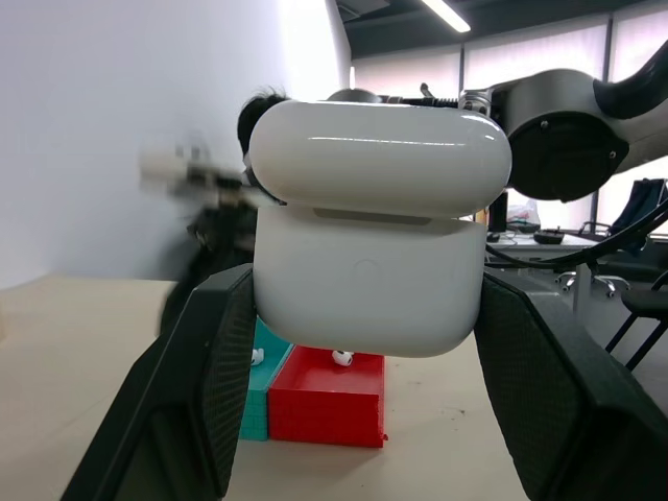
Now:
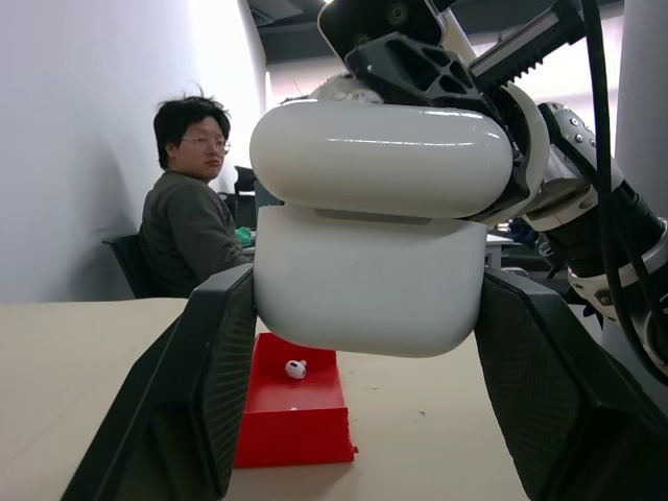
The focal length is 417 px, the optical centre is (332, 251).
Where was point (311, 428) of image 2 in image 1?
[342, 410]
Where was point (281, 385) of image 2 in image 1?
[326, 370]
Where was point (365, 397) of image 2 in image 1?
[407, 389]
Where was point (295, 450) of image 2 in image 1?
[327, 429]
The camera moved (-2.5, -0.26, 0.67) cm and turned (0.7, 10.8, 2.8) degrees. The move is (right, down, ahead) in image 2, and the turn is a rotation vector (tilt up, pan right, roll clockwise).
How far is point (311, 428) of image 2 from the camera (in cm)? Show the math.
Match in image 1: (342, 410)
Lens distortion: small
Without the rotation = (342, 410) rotated by (-0.7, -10.8, -2.8) degrees = (271, 419)
Parallax in x = 271 - 311 = -40 px
Pixels from centre = 271 - 332 = -61 px
Depth = (focal length · move right - pixels from centre · move ahead) / parallax = (417 · (-2.5) - (-61) · 0.67) / (-40) = (-1042.5 - (-40.87)) / (-40) = -1001.63 / (-40) = 25.0 cm
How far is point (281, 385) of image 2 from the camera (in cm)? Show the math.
Match in image 1: (326, 370)
Lens distortion: small
Without the rotation = (326, 370) rotated by (-0.7, -10.8, -2.8) degrees = (252, 380)
Parallax in x = 252 - 281 = -29 px
Pixels from centre = 252 - 332 = -80 px
Depth = (focal length · move right - pixels from centre · move ahead) / parallax = (417 · (-2.5) - (-80) · 0.67) / (-29) = (-1042.5 - (-53.6)) / (-29) = -988.9 / (-29) = 34.1 cm
